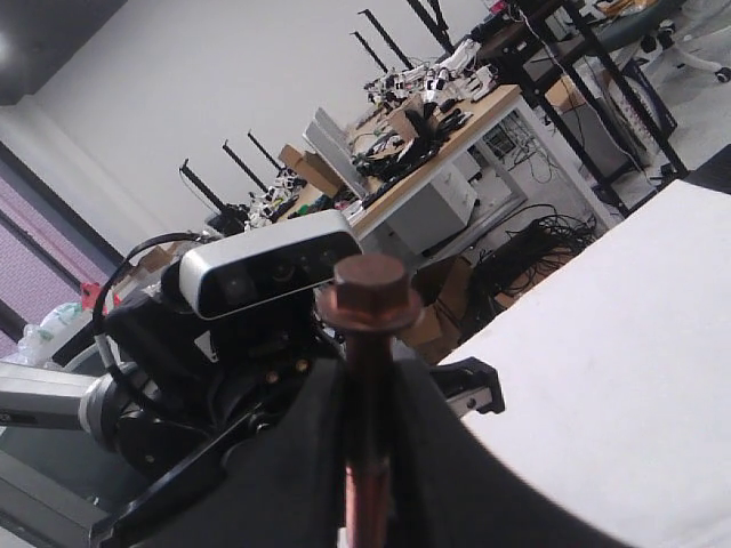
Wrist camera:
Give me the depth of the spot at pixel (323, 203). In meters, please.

2.31 meters.

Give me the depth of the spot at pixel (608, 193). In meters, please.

2.11 meters.

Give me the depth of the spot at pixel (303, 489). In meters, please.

0.07 meters.

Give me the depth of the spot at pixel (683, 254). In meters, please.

0.60 meters.

